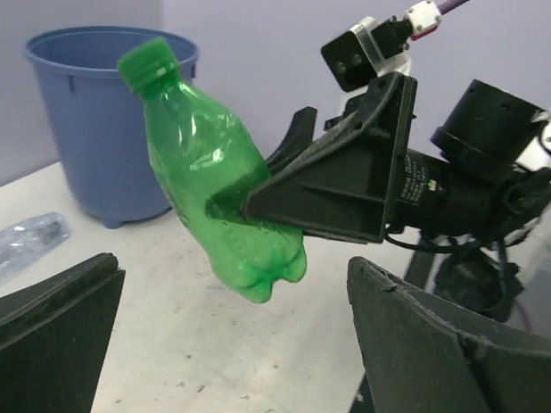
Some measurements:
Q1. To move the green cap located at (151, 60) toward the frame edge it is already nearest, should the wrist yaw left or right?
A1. right

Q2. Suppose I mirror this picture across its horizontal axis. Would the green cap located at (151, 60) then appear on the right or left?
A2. left

